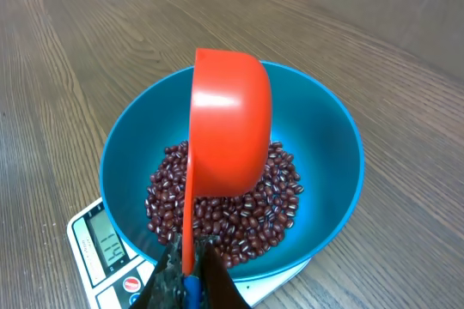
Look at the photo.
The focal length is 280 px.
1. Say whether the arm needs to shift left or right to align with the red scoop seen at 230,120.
Easy: right.
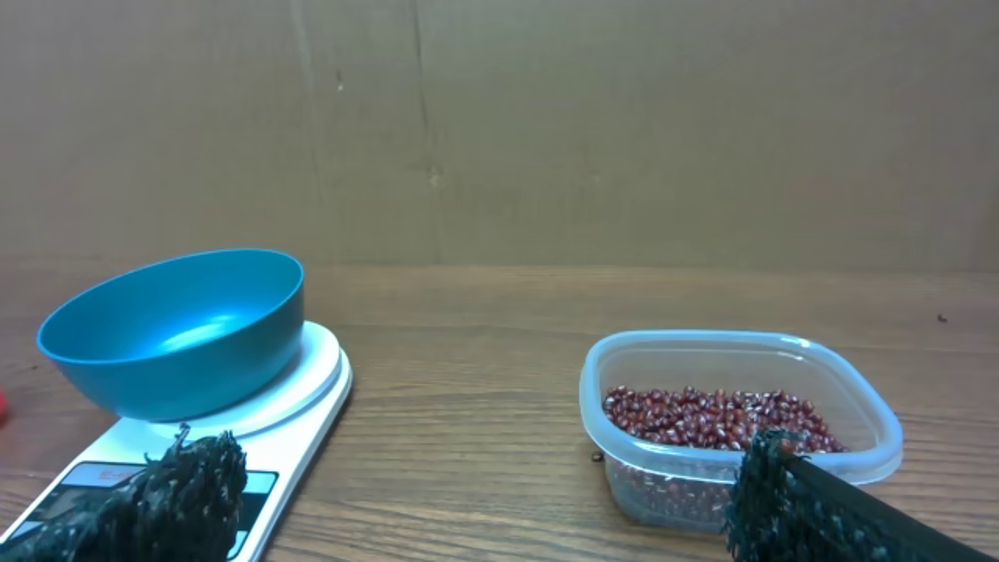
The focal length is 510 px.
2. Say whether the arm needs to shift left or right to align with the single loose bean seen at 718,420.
Easy: right.
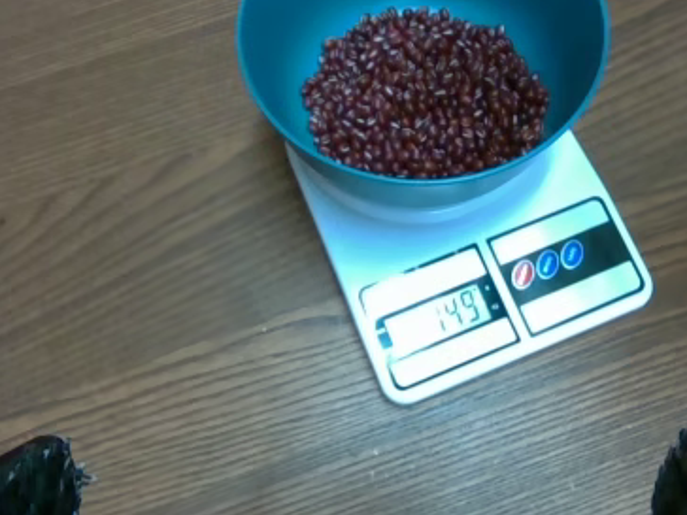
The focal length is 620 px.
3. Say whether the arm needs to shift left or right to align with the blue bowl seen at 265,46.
Easy: left.
